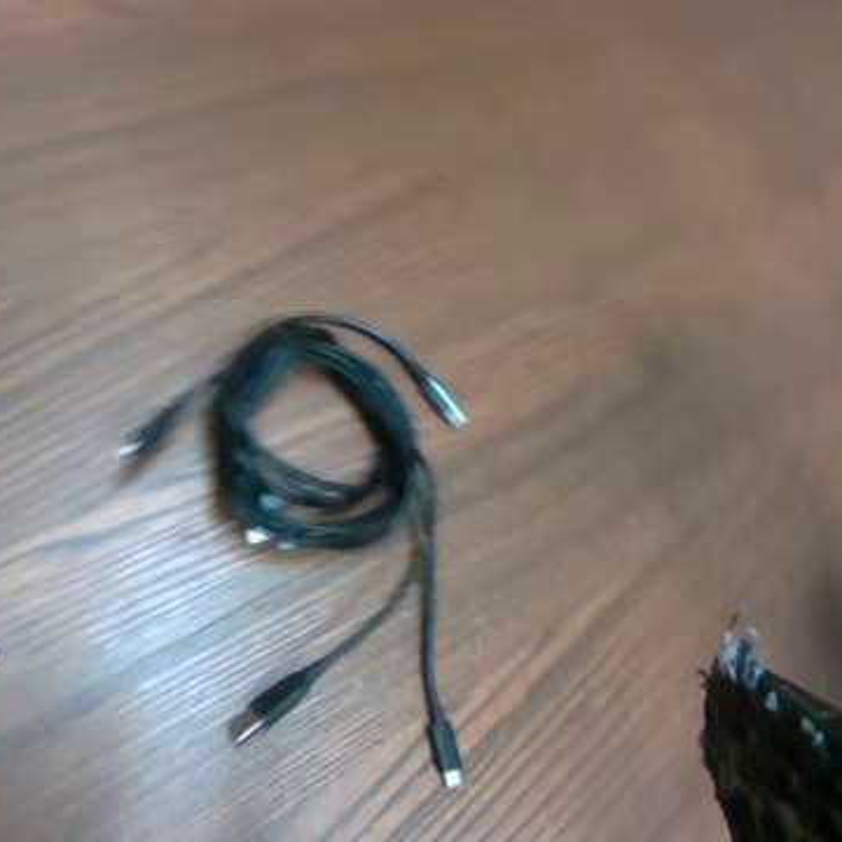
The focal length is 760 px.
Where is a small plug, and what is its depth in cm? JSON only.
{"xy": [284, 693], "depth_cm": 35.5}
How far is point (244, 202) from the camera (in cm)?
45.8
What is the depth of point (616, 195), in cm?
56.0
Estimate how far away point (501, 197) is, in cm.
52.4
